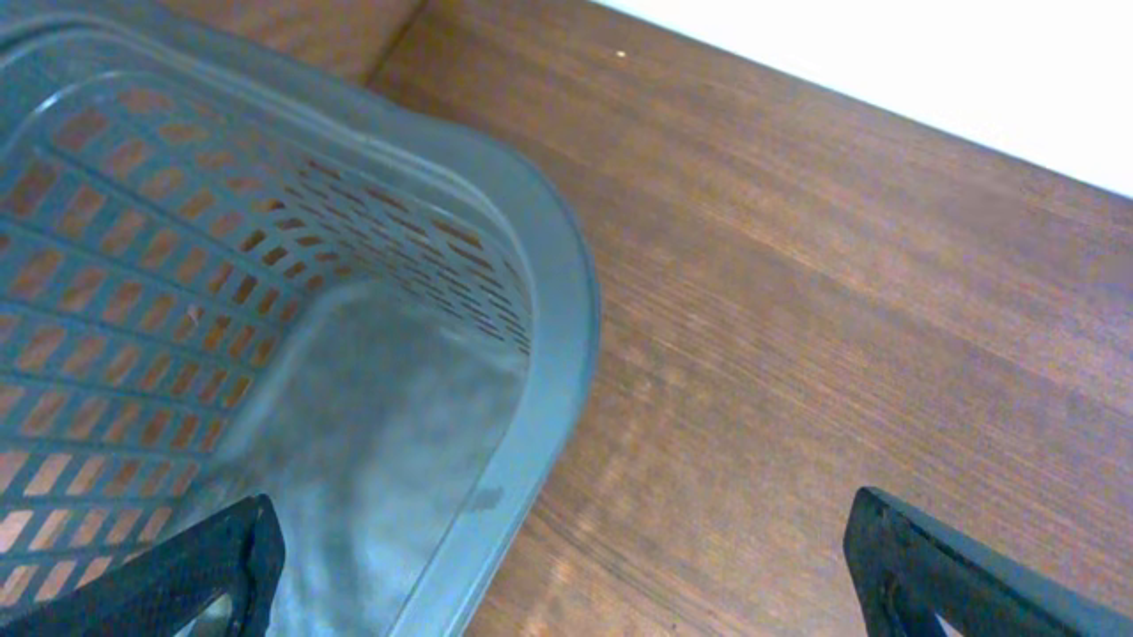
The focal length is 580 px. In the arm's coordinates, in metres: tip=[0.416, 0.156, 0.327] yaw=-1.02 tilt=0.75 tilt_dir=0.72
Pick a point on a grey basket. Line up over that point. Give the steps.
Grey basket: pixel (551, 303)
Going straight down, the gripper lands at: (639, 497)
Offset right in the image ≈ -0.013 m
Offset up in the image ≈ 0.056 m
Image right, in the arm's axes = (cos(yaw), sin(yaw)) = (cos(-1.02), sin(-1.02)) = (0.523, -0.852)
Image up, in the arm's axes = (-sin(yaw), cos(yaw)) = (0.852, 0.523)
Move = offset right × image right + offset up × image up = -0.013 × (0.523, -0.852) + 0.056 × (0.852, 0.523) = (0.041, 0.040) m
New position = tip + move = (0.416, 0.156) + (0.041, 0.040) = (0.457, 0.196) m
Length of the move = √(0.041² + 0.040²) = 0.057 m
Already lined up (within 0.02 m)? 0.057 ≥ 0.02, so no
